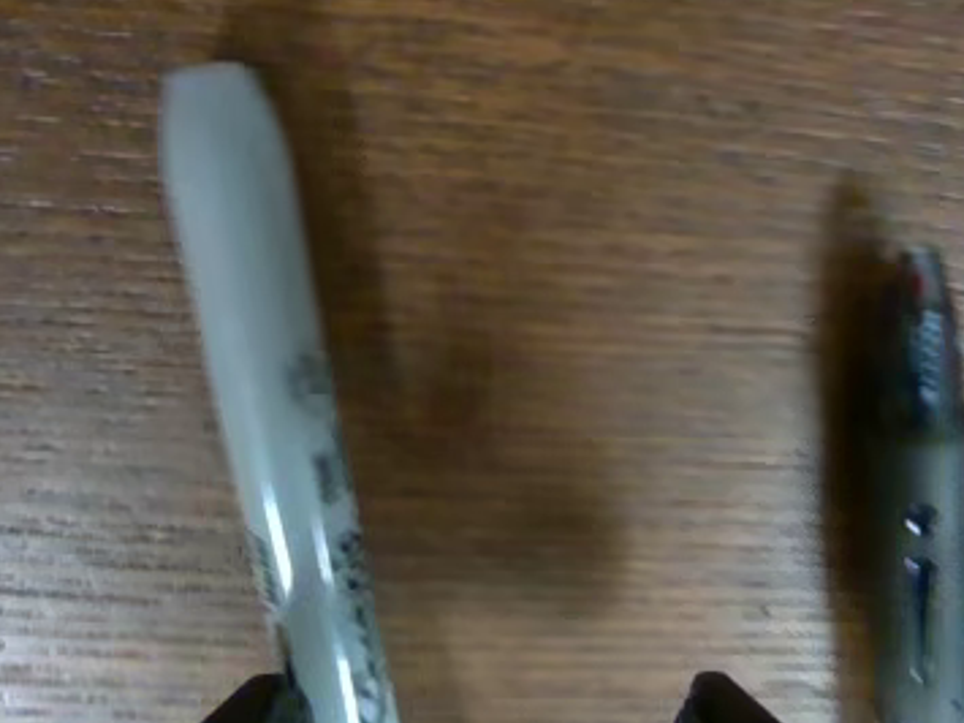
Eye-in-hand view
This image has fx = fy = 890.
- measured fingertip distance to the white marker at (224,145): 6.4 cm.
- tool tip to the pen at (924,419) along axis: 0.7 cm.
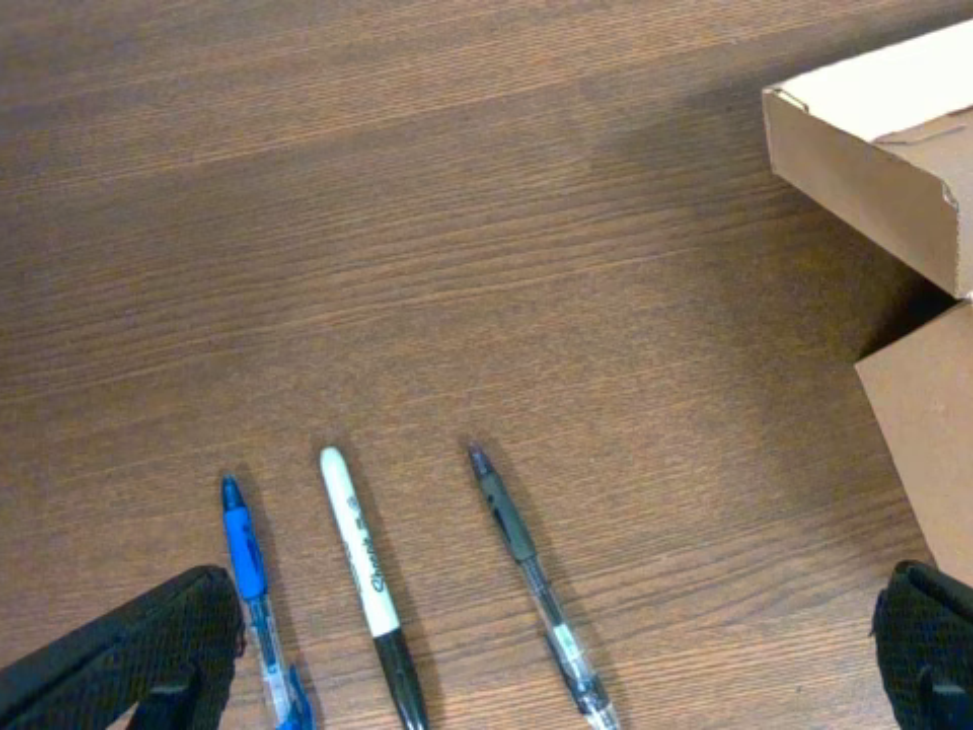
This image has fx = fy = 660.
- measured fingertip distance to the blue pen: 25.1 cm.
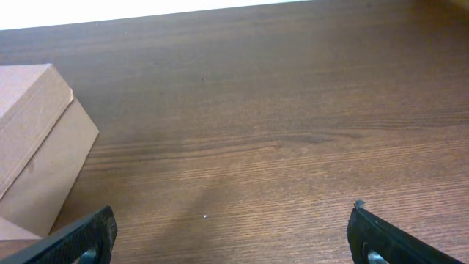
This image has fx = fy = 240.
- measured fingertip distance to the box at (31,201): 20.4 cm.
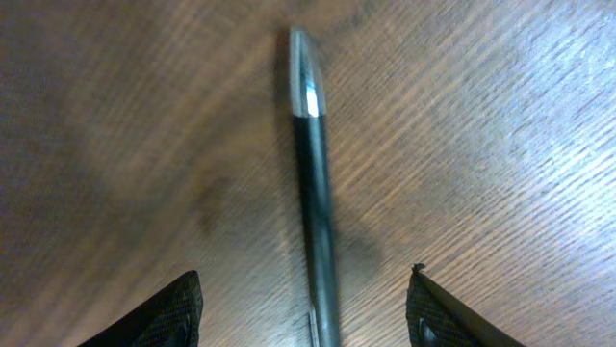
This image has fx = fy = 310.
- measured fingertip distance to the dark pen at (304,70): 6.3 cm.
